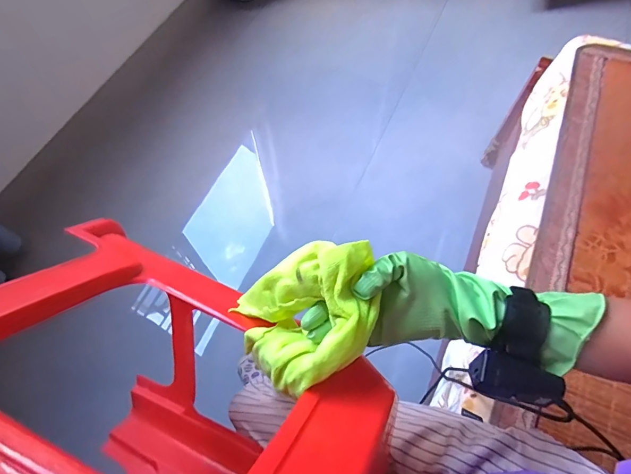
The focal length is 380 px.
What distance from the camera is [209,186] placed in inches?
96.48

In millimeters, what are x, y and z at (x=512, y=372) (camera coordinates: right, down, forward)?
(168, 116, 324)

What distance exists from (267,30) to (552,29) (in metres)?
1.356

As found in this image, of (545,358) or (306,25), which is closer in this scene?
(545,358)

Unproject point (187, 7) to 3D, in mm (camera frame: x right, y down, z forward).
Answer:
(-609, -1093, 1811)

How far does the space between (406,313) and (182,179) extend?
220.2cm

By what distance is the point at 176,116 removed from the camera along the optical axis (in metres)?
2.167

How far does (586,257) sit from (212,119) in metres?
2.135

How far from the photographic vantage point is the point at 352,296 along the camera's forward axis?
331 millimetres

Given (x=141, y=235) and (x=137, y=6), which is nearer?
(x=137, y=6)

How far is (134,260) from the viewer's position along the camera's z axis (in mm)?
457

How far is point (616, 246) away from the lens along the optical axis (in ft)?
1.927

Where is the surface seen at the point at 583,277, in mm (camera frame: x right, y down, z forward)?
(402, 60, 570)

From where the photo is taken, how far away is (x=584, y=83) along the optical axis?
74.9 centimetres

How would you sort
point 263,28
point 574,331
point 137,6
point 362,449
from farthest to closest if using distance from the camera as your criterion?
point 263,28
point 137,6
point 574,331
point 362,449

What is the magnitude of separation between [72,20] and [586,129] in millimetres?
1858

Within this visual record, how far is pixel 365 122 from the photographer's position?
7.735 ft

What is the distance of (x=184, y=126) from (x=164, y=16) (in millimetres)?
596

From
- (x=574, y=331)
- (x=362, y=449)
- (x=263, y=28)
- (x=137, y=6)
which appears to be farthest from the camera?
(x=263, y=28)

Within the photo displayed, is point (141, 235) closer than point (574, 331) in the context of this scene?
No

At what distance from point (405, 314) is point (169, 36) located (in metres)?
2.014

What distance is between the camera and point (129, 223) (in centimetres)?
212.8

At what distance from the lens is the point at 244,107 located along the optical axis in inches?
91.38
